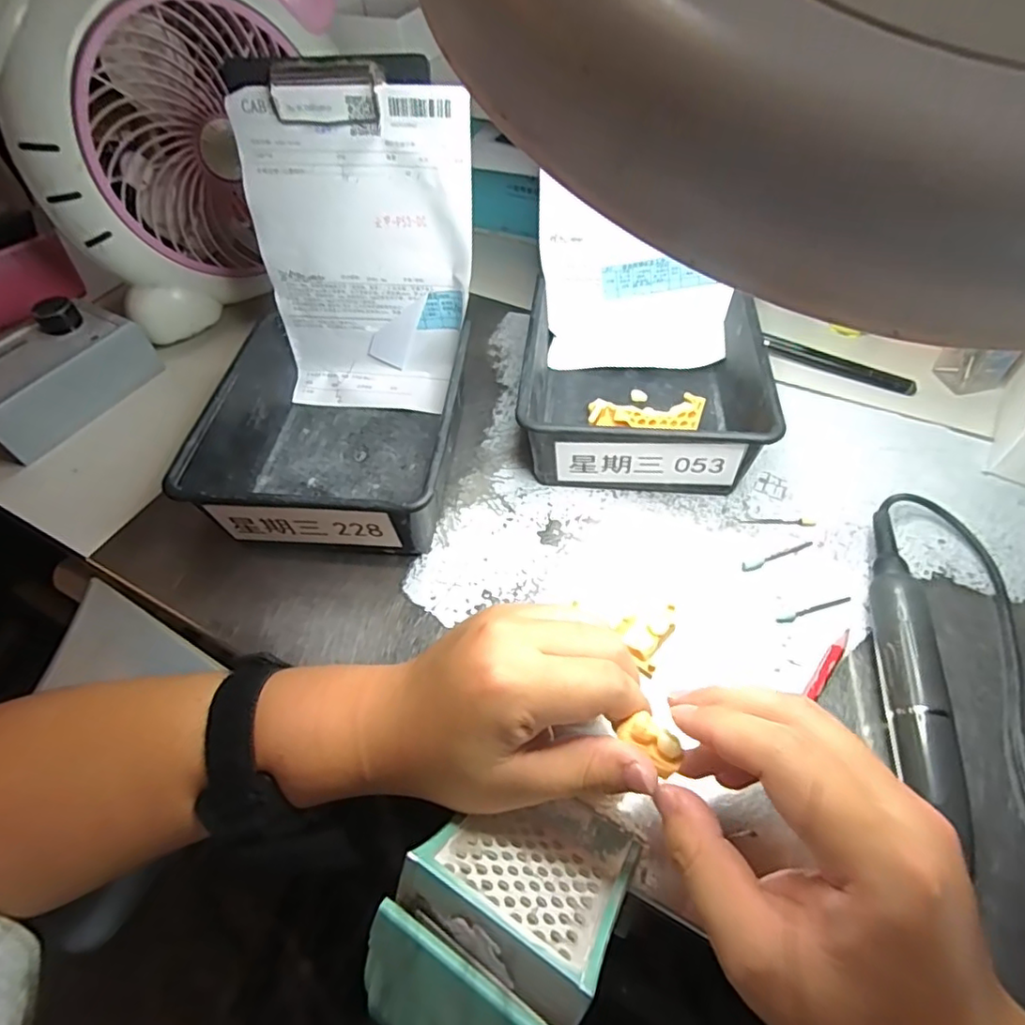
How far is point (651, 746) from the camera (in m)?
0.223
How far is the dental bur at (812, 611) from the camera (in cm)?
33.1
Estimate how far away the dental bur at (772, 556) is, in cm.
35.5
